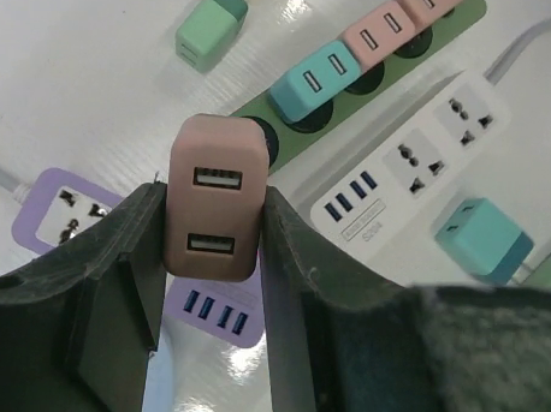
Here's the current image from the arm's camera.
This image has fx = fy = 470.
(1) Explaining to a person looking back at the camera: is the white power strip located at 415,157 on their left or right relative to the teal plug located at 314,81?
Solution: left
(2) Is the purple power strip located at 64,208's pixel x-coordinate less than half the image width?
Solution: yes
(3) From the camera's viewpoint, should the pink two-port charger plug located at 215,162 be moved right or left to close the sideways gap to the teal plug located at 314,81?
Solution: right
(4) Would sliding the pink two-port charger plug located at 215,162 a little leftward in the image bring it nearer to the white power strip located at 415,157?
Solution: no
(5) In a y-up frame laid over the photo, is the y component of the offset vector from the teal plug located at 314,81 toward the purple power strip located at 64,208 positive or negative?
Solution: negative
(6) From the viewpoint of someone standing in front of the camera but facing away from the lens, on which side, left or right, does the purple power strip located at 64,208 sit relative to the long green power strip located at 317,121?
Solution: left
